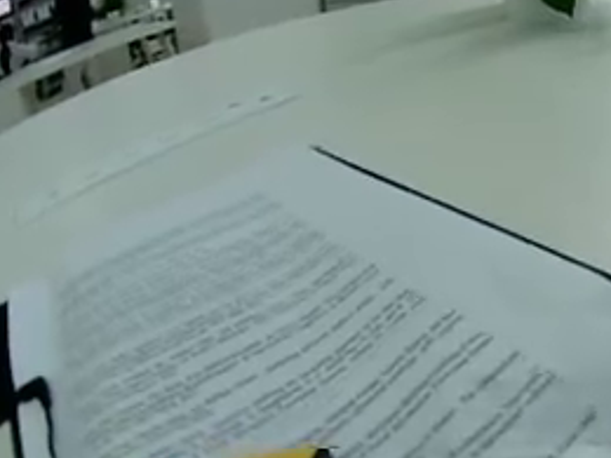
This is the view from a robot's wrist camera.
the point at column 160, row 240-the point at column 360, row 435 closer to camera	The point at column 360, row 435.
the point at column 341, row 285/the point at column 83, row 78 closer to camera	The point at column 341, row 285.
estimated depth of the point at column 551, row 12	590 mm.
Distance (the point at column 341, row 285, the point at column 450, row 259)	43 mm.
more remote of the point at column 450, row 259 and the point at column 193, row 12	The point at column 193, row 12.
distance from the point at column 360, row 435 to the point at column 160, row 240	164 mm.
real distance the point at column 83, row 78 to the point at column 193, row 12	2254 mm.
